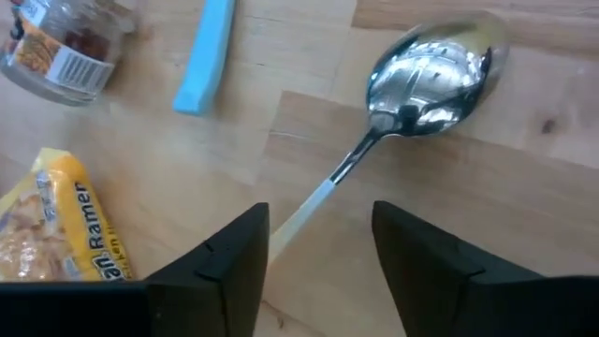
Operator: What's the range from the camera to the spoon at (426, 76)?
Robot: 9.7 cm.
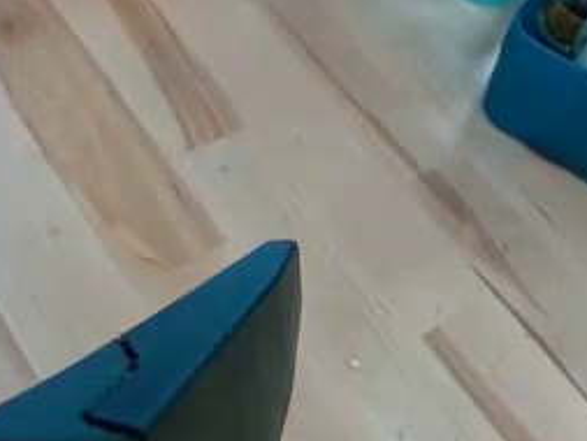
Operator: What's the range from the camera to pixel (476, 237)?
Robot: 35.7 cm.
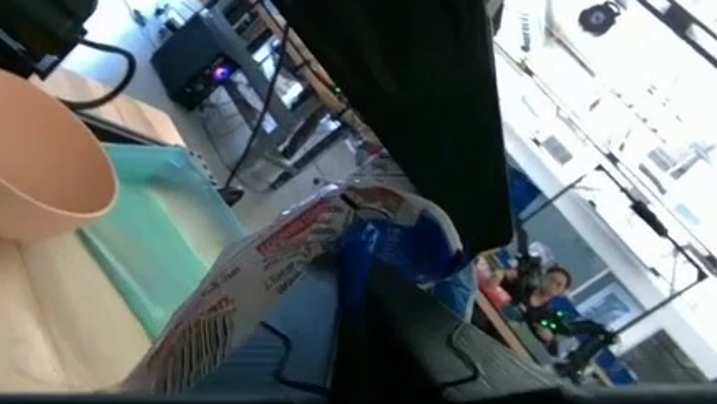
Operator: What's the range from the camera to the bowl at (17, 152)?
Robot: 43.3 cm.
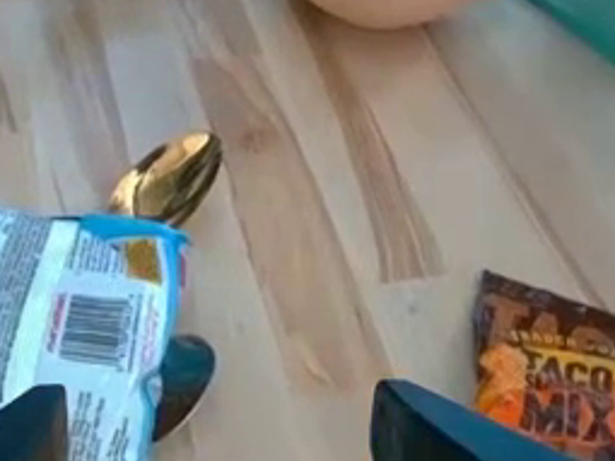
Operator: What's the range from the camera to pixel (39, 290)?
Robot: 26.8 cm.
